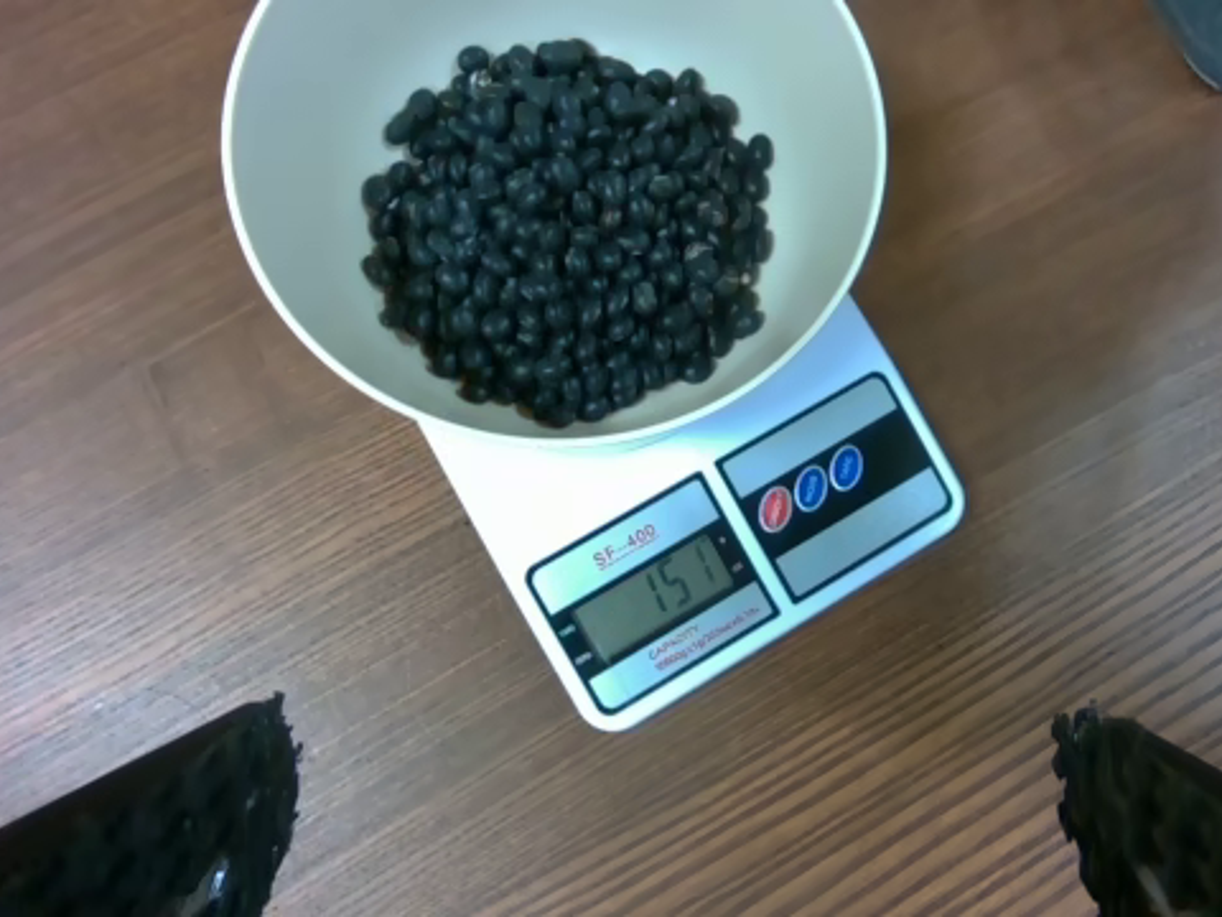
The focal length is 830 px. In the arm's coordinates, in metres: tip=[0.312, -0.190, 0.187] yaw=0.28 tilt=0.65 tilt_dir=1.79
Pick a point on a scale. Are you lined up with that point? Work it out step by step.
Scale: at (747, 551)
Going straight down, the gripper lands at: (664, 664)
Offset right in the image ≈ 0.027 m
Offset up in the image ≈ 0.037 m
Image right, in the arm's axes = (cos(yaw), sin(yaw)) = (cos(0.28), sin(0.28)) = (0.961, 0.276)
Image up, in the arm's axes = (-sin(yaw), cos(yaw)) = (-0.276, 0.961)
Move = offset right × image right + offset up × image up = 0.027 × (0.961, 0.276) + 0.037 × (-0.276, 0.961) = (0.016, 0.043) m
Target = tip + move = (0.312, -0.190) + (0.016, 0.043) = (0.328, -0.147) m
Distance to move = √(0.016² + 0.043²) = 0.046 m
Lined up (within 0.02 m)? 0.046 ≥ 0.02, so no
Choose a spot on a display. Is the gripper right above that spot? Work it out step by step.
Display: at (655, 592)
Going straight down, the gripper lands at: (664, 664)
Offset right in the image ≈ -0.003 m
Offset up in the image ≈ 0.023 m
Image right, in the arm's axes = (cos(yaw), sin(yaw)) = (cos(0.28), sin(0.28)) = (0.961, 0.276)
Image up, in the arm's axes = (-sin(yaw), cos(yaw)) = (-0.276, 0.961)
Move = offset right × image right + offset up × image up = -0.003 × (0.961, 0.276) + 0.023 × (-0.276, 0.961) = (-0.009, 0.021) m
Target = tip + move = (0.312, -0.190) + (-0.009, 0.021) = (0.303, -0.169) m
Distance to move = √((-0.009)² + 0.021²) = 0.023 m
Lined up (within 0.02 m)? 0.023 ≥ 0.02, so no
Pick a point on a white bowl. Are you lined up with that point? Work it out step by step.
White bowl: at (828, 128)
Going straight down, the gripper lands at: (664, 664)
Offset right in the image ≈ 0.044 m
Offset up in the image ≈ 0.156 m
Image right, in the arm's axes = (cos(yaw), sin(yaw)) = (cos(0.28), sin(0.28)) = (0.961, 0.276)
Image up, in the arm's axes = (-sin(yaw), cos(yaw)) = (-0.276, 0.961)
Move = offset right × image right + offset up × image up = 0.044 × (0.961, 0.276) + 0.156 × (-0.276, 0.961) = (-0.001, 0.162) m
Target = tip + move = (0.312, -0.190) + (-0.001, 0.162) = (0.311, -0.028) m
Distance to move = √((-0.001)² + 0.162²) = 0.162 m
Lined up (within 0.02 m)? 0.162 ≥ 0.02, so no
